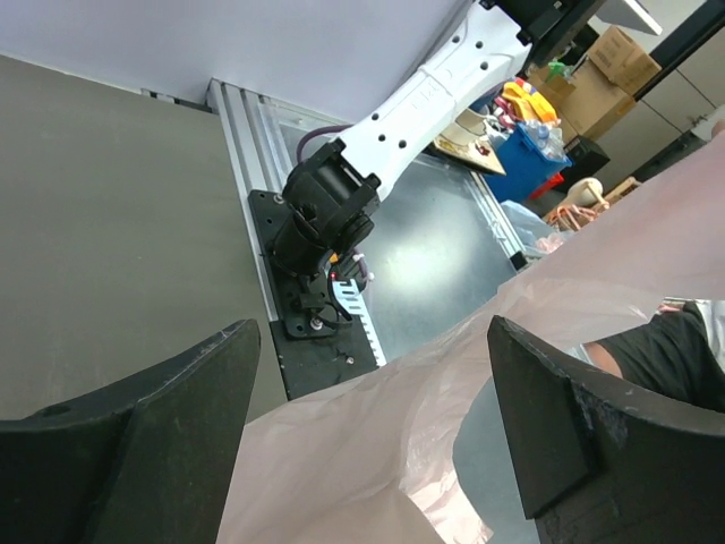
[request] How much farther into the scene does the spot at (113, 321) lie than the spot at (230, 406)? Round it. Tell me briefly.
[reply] 0.24 m more distance.
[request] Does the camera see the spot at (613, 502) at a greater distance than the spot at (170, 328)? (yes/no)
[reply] no
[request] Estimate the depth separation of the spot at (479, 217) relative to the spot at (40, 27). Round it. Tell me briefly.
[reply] About 0.37 m.
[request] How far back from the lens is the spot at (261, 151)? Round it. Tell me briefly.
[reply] 0.60 m.
